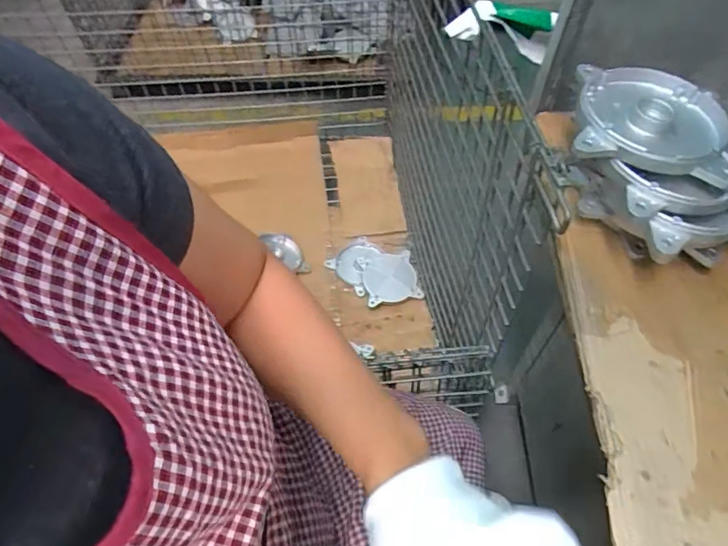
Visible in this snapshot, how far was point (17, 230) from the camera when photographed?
7.33 inches

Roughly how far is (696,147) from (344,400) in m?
0.405

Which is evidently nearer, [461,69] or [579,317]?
[579,317]

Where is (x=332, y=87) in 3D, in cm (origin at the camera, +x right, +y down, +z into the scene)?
(-9.4, -55.5, 145.9)

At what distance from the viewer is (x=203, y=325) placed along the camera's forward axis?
256mm

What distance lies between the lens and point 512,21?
26.01 inches

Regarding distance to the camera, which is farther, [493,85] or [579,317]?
[493,85]

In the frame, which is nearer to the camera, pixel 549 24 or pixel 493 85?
pixel 493 85

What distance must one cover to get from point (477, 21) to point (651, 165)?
0.340m

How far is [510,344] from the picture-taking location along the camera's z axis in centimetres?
122.0

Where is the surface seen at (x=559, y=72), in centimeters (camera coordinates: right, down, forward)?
(24.3, -24.8, 59.1)

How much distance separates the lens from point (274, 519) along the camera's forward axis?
389mm

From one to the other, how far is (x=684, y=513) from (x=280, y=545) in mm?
311

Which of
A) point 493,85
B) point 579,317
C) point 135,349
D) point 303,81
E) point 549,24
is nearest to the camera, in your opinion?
point 135,349

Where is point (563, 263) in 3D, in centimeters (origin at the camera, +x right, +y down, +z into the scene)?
(21.3, -1.0, 51.4)

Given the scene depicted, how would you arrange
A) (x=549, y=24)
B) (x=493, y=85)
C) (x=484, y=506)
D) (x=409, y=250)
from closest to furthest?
(x=484, y=506)
(x=493, y=85)
(x=549, y=24)
(x=409, y=250)

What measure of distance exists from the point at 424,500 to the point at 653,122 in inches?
16.04

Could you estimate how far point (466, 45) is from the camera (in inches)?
26.25

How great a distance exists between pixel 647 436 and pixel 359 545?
10.69 inches

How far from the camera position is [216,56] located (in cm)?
142.3

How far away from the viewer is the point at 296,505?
1.422 feet

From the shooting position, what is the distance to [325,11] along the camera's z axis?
135.4 cm

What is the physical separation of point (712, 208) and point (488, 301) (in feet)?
1.248
